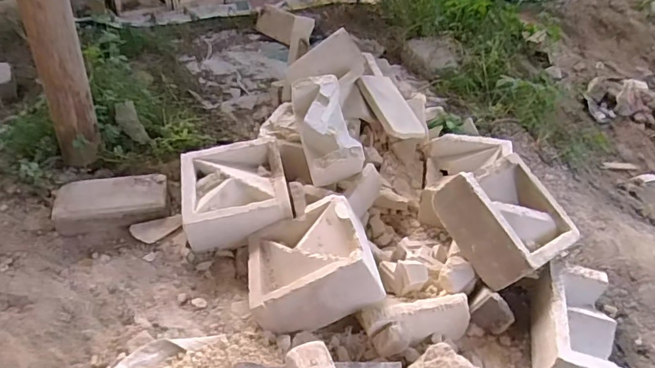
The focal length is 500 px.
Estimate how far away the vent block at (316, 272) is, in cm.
87.1
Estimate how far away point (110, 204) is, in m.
0.98
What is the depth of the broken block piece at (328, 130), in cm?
102.4
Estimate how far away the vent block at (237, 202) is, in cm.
99.8
